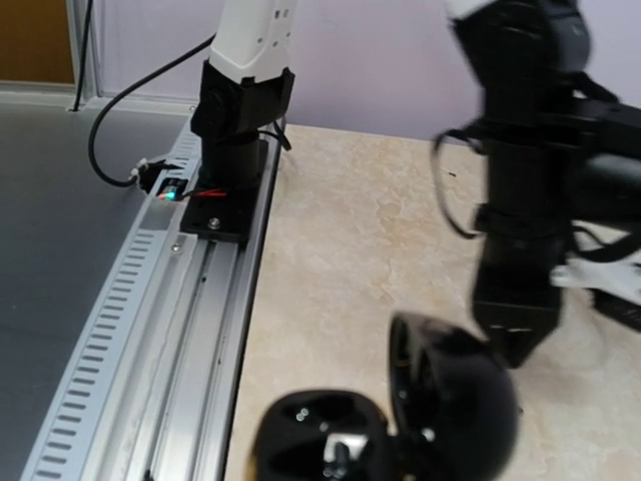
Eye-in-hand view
Now find how far the point at column 419, row 54 is from the point at column 551, row 69. Measure in cm. Roughly is fine. Number only. 47
Please estimate how far the point at column 575, row 152 lies from the point at column 208, row 306. Measure in cm. Roughly is fine. Number only. 31
closer to camera: the point at column 502, row 350 or the point at column 551, row 69? point at column 551, row 69
Which sits further from the lens, the point at column 208, row 306 or the point at column 419, row 54? point at column 419, row 54
What's the camera depth reading for the point at column 433, row 66 (cm)? Roughly is fine. Number only. 70
What's the as-the-crow-flies distance from the point at column 502, row 350 to the point at column 295, row 371 (cm)? Roughly is fine. Number only. 17
